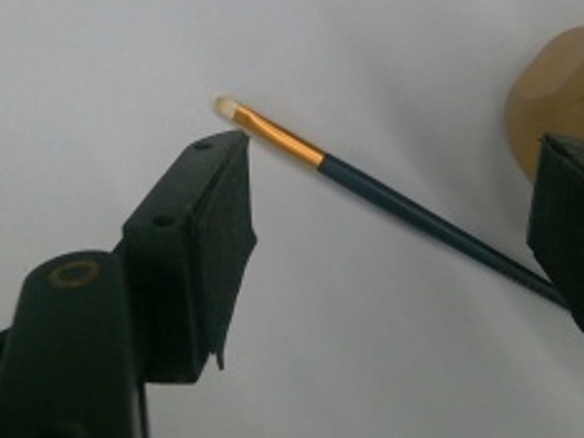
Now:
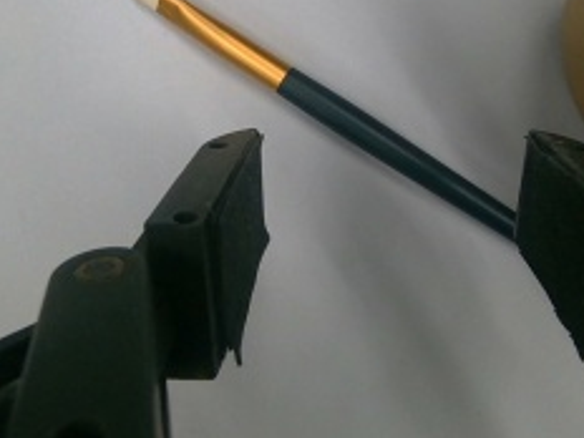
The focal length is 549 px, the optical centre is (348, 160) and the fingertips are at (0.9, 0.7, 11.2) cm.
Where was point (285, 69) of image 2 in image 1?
[323, 154]
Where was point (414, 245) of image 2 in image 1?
[422, 277]
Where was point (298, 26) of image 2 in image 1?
[330, 125]
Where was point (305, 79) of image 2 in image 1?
[337, 160]
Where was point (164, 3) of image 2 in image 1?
[239, 114]
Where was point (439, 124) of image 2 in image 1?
[431, 189]
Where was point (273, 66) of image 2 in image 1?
[314, 153]
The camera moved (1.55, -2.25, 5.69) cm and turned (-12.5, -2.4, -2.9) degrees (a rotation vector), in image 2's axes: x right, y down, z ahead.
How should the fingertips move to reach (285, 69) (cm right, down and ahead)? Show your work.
Same point in image 1: (323, 154)
Lens distortion: small
With the camera's turn undone = (323, 154) rotated by (12.5, 2.4, 2.9) degrees = (349, 31)
Parallax in x = 349 - 285 = 64 px
Pixels from centre = 349 - 348 = 1 px
Depth = (focal length * move right - pixels from centre * move ahead) / parallax = (549 * 1.55 - 1 * 5.69) / 64 = (850.95 - 5.69) / 64 = 845.26 / 64 = 13.2 cm
Right of the camera = (x - centre x) * depth / focal length = (285 - 348) * 13.2 / 549 = -1.5 cm
Down from the camera = (y - centre y) * depth / focal length = (69 - 160) * 13.2 / 549 = -2.2 cm
From the fingertips = (right, down, depth) - fingertips = (-1.5, -2.2, 13.2) - (0.9, 0.7, 11.2) = (-2.4, -2.9, 2.0) cm
Between the fingers? no
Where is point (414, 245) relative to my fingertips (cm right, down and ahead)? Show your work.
Same point in image 1: (422, 277)
Lens distortion: small
With the camera's turn undone = (422, 277) rotated by (12.5, 2.4, 2.9) degrees = (441, 160)
Parallax in y = 160 - 245 = -85 px
Pixels from centre = 160 - 160 = 0 px
Depth = (focal length * move down - pixels from centre * move ahead) / parallax = (549 * (-2.25) - 0 * 5.69) / (-85) = (-1235.25 - 0) / (-85) = -1235.25 / (-85) = 14.5 cm
Right of the camera = (x - centre x) * depth / focal length = (414 - 348) * 14.5 / 549 = 1.7 cm
Down from the camera = (y - centre y) * depth / focal length = (245 - 160) * 14.5 / 549 = 2.2 cm
From the fingertips = (right, down, depth) - fingertips = (1.7, 2.2, 14.5) - (0.9, 0.7, 11.2) = (0.8, 1.5, 3.3) cm
Between the fingers? no
